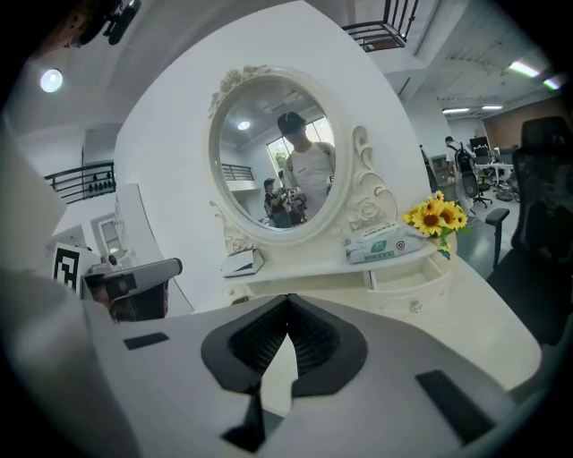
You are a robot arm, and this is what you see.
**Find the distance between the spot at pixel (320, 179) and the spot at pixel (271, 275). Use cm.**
Measured in 3D, the distance from the spot at pixel (320, 179) to the spot at pixel (271, 275) is 33.7 cm.

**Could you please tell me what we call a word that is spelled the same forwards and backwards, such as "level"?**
A word that reads the same forwards and backwards is called a palindrome.

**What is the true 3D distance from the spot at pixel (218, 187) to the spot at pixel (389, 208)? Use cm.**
The distance from the spot at pixel (218, 187) to the spot at pixel (389, 208) is 60.4 cm.

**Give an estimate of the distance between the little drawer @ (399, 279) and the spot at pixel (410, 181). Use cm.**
In the real scene, the little drawer @ (399, 279) and the spot at pixel (410, 181) are separated by 29.1 cm, point to point.

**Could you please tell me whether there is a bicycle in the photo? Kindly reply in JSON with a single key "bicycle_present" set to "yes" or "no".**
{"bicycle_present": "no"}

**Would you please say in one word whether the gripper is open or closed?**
Closed

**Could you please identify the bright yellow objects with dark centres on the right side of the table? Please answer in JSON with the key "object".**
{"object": "sunflowers"}

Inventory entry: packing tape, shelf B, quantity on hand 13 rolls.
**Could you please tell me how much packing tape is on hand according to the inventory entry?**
There are 13 rolls of packing tape on hand.

